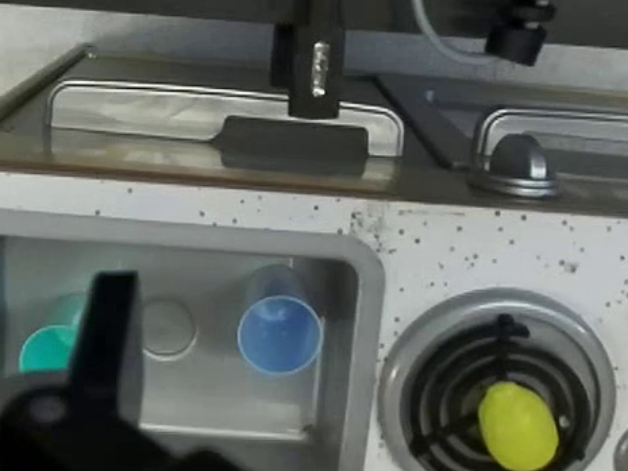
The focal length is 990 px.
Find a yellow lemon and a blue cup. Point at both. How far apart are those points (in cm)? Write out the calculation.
Yellow lemon: at (519, 428), depth: about 52.5 cm
Blue cup: at (278, 338), depth: about 56.3 cm
Difference in the image plane: about 13.3 cm
Depth difference = 56.3 - 52.5 = 3.8 cm
Distance = sqrt(difference in the image plane^2 + depth difference^2) = sqrt(13.3^2 + 3.8^2) = 13.8 cm
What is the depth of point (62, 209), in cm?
56.0
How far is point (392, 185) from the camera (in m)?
0.57
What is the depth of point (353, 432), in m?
0.57
